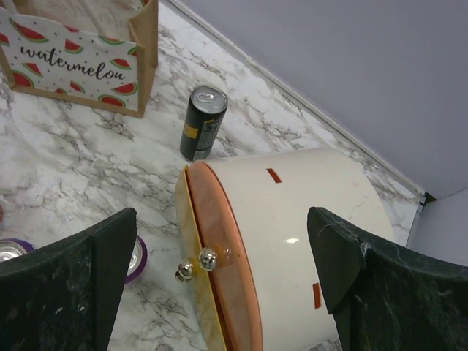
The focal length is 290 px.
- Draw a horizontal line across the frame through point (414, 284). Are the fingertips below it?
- No.
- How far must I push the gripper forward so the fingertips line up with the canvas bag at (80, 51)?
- 0.332 meters more.
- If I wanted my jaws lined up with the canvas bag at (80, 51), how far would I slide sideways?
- Estimate: 0.216 meters to the left.
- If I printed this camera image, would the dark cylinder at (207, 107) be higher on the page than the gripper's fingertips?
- Yes.
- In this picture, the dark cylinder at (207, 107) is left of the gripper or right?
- Left, I think.
